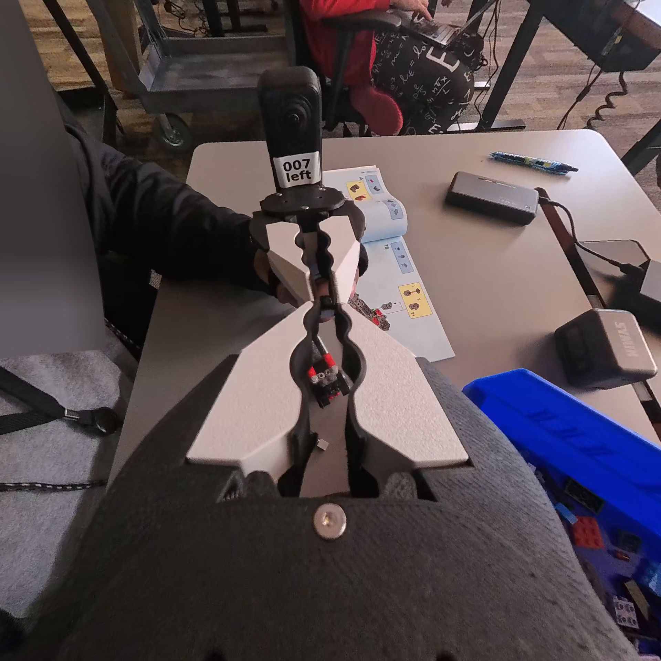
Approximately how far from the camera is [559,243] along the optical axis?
41.1cm

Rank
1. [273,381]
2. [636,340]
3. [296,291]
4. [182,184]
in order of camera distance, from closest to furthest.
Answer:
[273,381] → [296,291] → [636,340] → [182,184]

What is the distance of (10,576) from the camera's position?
22.7 centimetres

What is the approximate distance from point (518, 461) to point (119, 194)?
0.452 meters

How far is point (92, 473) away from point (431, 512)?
0.378m

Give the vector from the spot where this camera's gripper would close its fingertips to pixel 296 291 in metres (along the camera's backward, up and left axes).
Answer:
(-0.015, 0.009, 0.019)

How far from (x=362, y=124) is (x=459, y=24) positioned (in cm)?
246.0

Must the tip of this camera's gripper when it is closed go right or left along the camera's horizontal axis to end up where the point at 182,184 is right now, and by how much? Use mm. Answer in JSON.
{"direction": "left", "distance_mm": 189}

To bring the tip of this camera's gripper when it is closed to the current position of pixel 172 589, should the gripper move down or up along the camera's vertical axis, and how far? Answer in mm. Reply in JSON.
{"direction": "down", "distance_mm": 54}

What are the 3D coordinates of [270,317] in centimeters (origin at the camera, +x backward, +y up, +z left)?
(-36.1, 1.6, 7.8)

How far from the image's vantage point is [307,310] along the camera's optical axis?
0.401 feet

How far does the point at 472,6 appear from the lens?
68.29 inches

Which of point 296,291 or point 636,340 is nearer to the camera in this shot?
point 296,291

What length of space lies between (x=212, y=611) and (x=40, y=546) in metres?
0.350

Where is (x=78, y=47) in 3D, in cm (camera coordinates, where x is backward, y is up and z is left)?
(-153.5, 156.7, 139.6)

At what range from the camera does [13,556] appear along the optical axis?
0.751 ft

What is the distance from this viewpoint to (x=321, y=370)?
0.309 metres

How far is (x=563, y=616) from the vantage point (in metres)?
0.041

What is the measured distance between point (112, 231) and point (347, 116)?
3.657ft

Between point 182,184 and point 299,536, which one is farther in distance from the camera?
point 182,184

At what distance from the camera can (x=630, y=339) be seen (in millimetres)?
278

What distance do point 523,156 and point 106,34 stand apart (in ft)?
6.222

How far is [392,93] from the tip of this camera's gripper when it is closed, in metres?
1.190

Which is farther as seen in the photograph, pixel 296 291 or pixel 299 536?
pixel 296 291

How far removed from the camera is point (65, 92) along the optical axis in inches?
66.26

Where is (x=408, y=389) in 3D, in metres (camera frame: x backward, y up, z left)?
(-0.084, -0.018, -0.024)

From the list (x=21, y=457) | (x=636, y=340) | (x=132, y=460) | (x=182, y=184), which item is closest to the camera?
(x=132, y=460)
